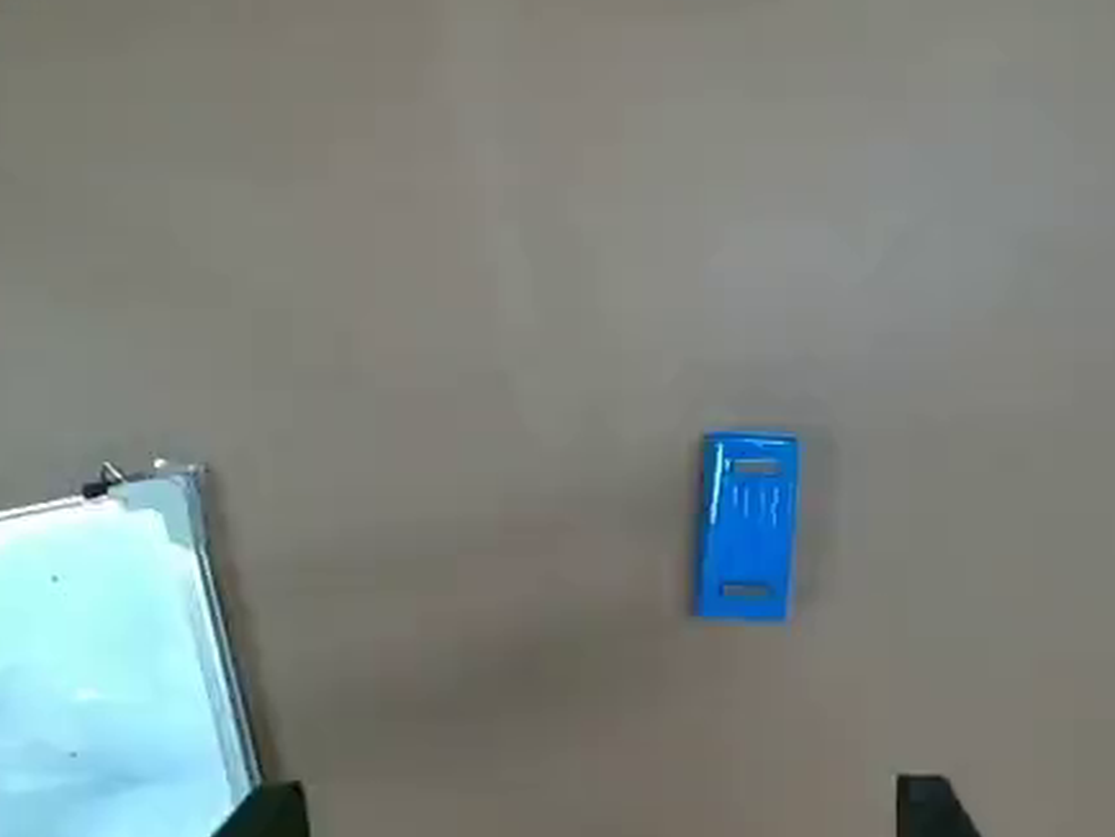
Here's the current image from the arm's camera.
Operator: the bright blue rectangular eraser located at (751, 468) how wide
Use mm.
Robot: 54 mm
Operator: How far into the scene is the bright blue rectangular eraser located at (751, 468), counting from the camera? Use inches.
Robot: 22.2 in
